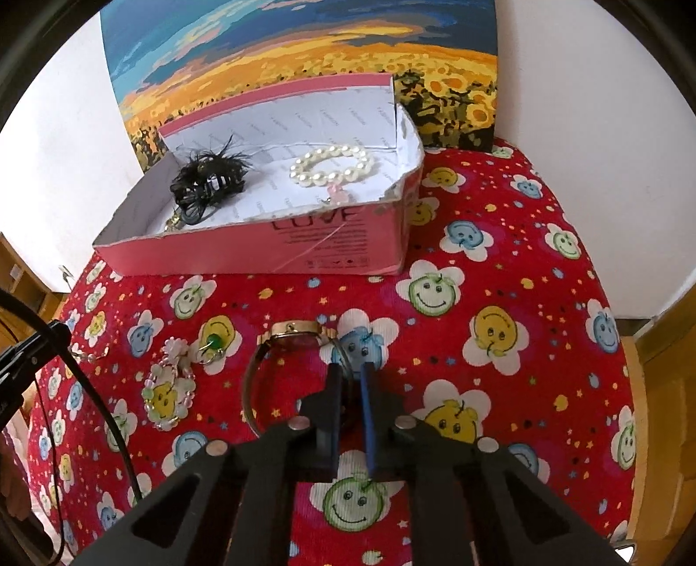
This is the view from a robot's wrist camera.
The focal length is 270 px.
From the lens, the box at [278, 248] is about 5.7 inches away.
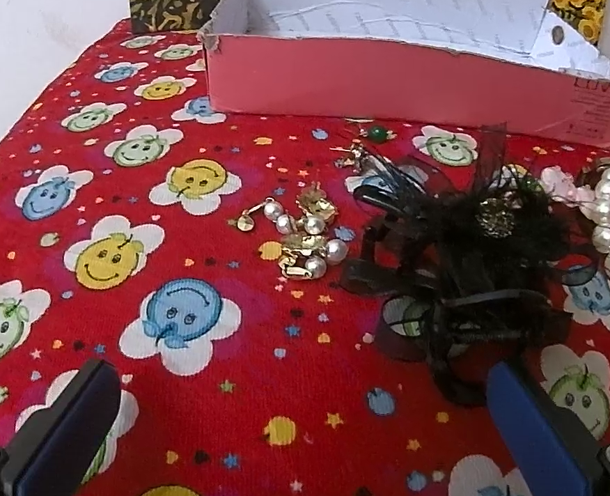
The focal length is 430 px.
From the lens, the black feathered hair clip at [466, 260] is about 4.7 inches away.
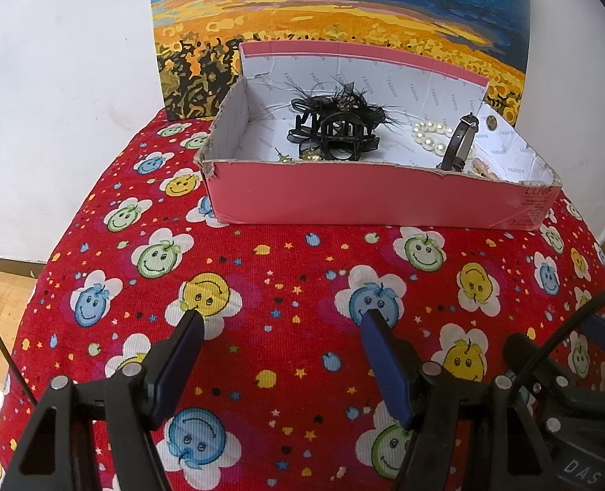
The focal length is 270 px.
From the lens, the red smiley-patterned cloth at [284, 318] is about 5.0 inches away.
